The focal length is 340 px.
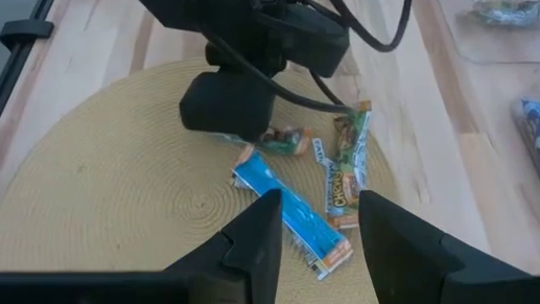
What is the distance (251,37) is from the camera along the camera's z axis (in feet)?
0.796

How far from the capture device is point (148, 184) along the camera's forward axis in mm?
340

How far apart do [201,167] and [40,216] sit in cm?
15.1

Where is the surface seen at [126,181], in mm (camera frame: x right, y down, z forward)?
(-140, 28, 342)

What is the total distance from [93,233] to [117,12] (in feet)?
0.995

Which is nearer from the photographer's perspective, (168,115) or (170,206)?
(170,206)

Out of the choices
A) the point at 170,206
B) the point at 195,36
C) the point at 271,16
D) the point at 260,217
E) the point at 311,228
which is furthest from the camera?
the point at 195,36

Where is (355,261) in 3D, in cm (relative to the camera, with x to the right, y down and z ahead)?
(7.6, 9.7, 30.0)

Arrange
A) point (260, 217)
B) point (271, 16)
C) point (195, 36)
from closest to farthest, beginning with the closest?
point (260, 217) → point (271, 16) → point (195, 36)

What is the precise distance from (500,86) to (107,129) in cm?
45.8

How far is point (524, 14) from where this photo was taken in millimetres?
452

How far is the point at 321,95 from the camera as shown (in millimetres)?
389

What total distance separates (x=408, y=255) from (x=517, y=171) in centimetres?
35.5

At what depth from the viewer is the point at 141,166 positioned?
1.144 ft

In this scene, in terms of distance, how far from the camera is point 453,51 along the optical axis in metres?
0.422

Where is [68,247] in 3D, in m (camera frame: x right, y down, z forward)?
(-0.178, 0.084, 0.312)

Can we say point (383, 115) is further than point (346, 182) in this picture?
Yes

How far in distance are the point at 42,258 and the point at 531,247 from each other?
442mm

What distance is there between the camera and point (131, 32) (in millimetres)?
443

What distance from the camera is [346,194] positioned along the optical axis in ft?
1.006

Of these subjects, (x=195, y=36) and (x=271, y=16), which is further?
(x=195, y=36)

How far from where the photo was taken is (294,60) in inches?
10.53

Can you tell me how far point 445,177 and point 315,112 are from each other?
151 millimetres
